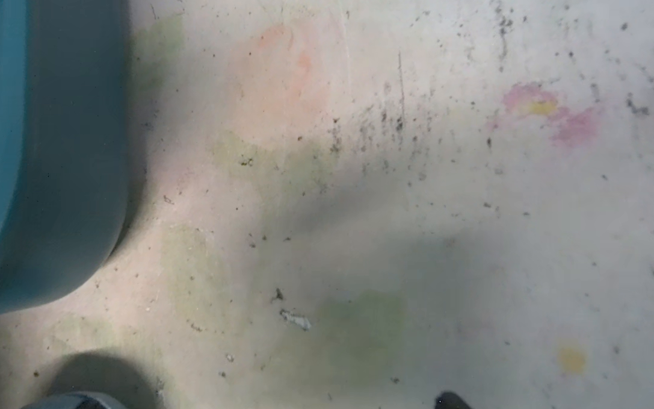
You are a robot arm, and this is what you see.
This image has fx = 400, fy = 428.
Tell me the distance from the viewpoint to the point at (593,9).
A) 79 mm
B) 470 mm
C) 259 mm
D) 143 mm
D
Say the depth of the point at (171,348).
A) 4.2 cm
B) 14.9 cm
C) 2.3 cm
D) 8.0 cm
B
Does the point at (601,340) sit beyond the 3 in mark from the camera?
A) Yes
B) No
A
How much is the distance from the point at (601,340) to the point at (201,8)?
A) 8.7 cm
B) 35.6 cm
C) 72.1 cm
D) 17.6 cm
D
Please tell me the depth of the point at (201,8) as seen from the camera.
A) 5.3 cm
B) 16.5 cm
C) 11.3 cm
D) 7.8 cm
B
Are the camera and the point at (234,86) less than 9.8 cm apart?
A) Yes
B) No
B
